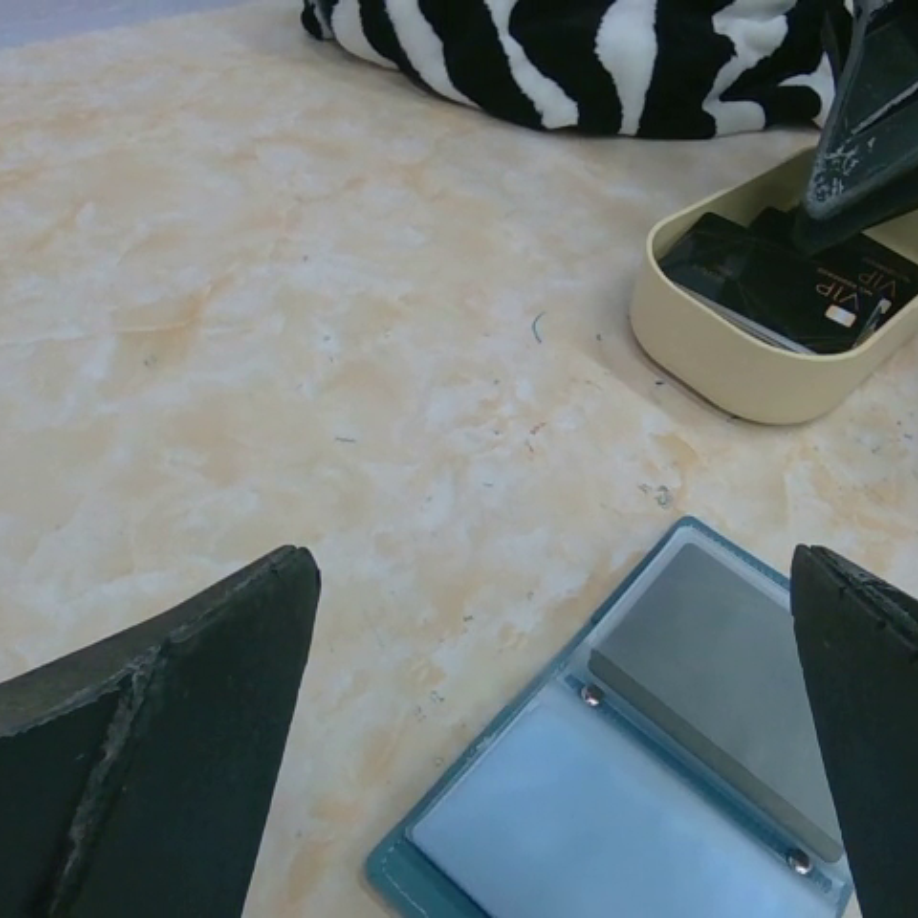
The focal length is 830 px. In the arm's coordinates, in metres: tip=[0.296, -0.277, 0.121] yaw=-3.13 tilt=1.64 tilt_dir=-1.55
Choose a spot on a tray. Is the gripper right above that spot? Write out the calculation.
Tray: pixel (739, 373)
Where the gripper would land: (502, 783)
Error right in the image ≈ 0.083 m
Error up in the image ≈ 0.157 m
Image right, in the arm's axes = (cos(yaw), sin(yaw)) = (cos(-3.13), sin(-3.13)) = (-1.000, -0.012)
Image up, in the arm's axes = (-sin(yaw), cos(yaw)) = (0.012, -1.000)
Move = error right · image right + error up · image up = 0.083 · (-1.000, -0.012) + 0.157 · (0.012, -1.000) = (-0.081, -0.158) m
Target = tip + move = (0.296, -0.277) + (-0.081, -0.158) = (0.215, -0.435) m
Length of the move = √((-0.081)² + (-0.158)²) = 0.178 m
Lined up (within 0.02 m)? 0.178 ≥ 0.02, so no
